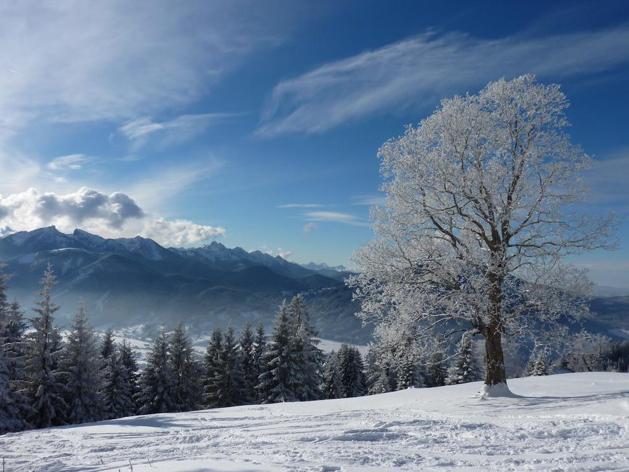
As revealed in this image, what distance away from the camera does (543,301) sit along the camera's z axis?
11.3m

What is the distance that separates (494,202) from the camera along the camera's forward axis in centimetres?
1167

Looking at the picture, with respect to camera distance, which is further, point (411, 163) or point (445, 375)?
point (445, 375)

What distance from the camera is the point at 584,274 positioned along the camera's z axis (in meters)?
11.3

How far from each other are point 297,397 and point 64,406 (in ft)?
58.9

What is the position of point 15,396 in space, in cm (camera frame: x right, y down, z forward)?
(-1776, 952, 2205)

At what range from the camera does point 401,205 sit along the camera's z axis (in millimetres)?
12561

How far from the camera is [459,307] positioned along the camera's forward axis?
11882 mm

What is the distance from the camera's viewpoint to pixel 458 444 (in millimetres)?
6328

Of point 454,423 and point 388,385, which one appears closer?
point 454,423

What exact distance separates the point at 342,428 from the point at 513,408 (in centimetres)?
466

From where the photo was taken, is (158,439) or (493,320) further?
(493,320)

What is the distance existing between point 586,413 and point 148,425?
11338mm

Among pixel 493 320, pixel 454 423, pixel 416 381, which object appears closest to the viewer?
pixel 454 423

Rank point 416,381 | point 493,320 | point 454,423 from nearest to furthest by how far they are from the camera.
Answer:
point 454,423 → point 493,320 → point 416,381

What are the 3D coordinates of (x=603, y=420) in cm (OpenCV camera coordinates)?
(549, 350, 714)

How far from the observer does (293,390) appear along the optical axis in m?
33.8

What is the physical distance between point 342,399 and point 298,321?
828 inches

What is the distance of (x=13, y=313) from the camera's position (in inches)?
1129

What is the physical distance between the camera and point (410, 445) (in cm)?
644

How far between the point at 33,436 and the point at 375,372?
4970cm

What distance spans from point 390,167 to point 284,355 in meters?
25.8

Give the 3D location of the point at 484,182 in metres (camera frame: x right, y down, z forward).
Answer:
(5.27, -1.65, 11.63)
